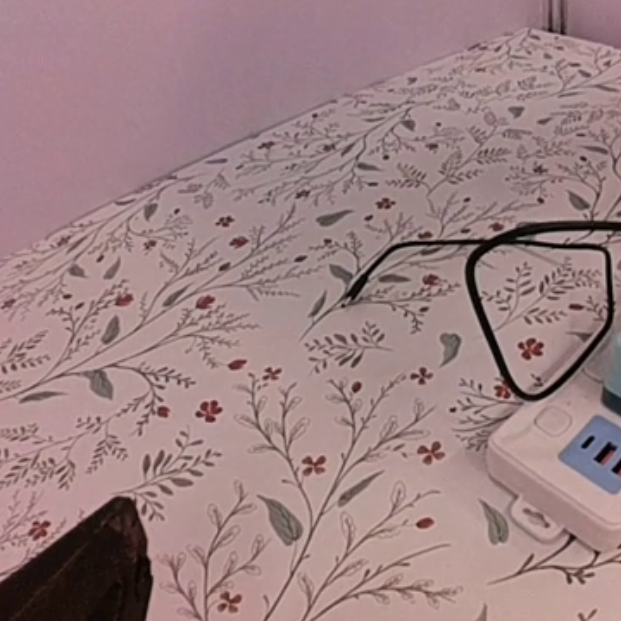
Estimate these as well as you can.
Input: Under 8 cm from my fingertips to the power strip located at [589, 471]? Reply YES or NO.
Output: NO
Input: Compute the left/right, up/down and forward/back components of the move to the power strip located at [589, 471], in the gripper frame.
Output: right by 8.7 cm, then down by 10.9 cm, then forward by 11.2 cm
